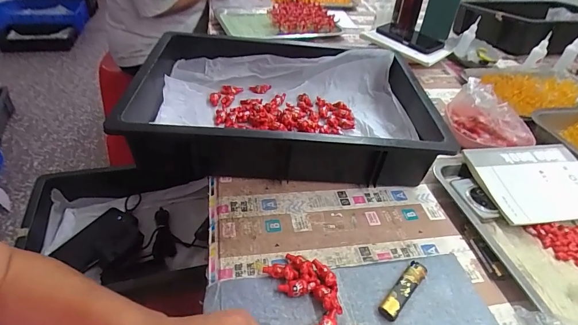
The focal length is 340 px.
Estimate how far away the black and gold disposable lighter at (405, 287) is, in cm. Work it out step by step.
Edges: (421, 263), (384, 317)
Actual span ~ 7.2 cm
Apparent span = sqrt((421 - 384)**2 + (317 - 263)**2) = 65 px
Depth = focal length * actual span / apparent span = 340 * 7.2 / 65 = 37.7 cm
